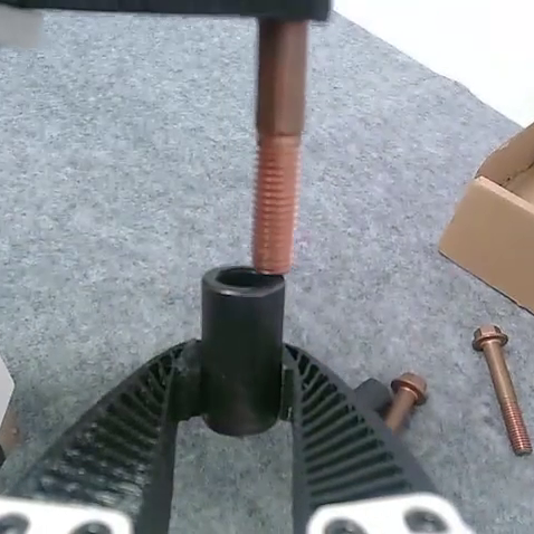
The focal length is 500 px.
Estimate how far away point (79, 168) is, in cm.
37.8
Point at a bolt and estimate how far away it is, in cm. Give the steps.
Position in the image: (277, 165)
Edges: (275, 274), (284, 23)
Size in pixels = √((284 - 275)² + (274 - 23)²) = 251 px
Actual size ≈ 5.6 cm
Distance = focal length × actual size / size in pixels = 500 × 5.6 / 251 = 11.2 cm
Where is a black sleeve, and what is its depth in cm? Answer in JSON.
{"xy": [242, 344], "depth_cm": 11.5}
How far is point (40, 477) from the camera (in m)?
0.080
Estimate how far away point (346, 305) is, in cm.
32.3
